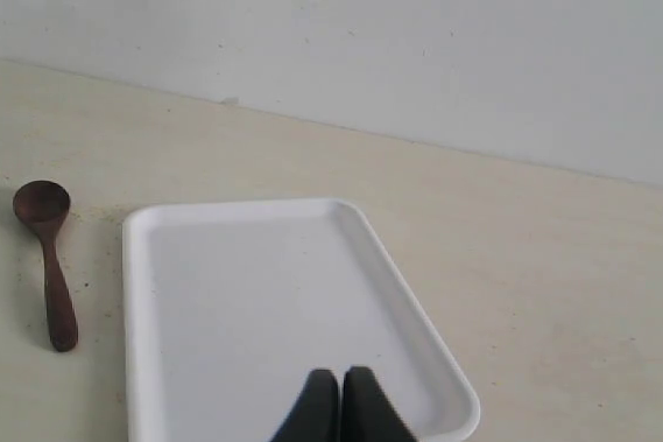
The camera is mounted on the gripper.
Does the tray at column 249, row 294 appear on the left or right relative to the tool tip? The tray at column 249, row 294? left.
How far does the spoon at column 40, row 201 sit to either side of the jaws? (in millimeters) It's 232 millimeters left.
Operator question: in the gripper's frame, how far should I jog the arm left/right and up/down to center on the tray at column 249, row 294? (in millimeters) Go 65 millimeters left and 99 millimeters down.
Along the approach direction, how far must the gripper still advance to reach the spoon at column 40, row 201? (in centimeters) Looks like 33.7 centimeters.
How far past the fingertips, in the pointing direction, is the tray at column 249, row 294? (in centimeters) 27.8 centimeters more.
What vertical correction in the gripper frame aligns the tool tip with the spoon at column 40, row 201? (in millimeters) Move the gripper 45 millimeters down.
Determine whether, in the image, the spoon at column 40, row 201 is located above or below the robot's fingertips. In the image, the spoon at column 40, row 201 is above the robot's fingertips.
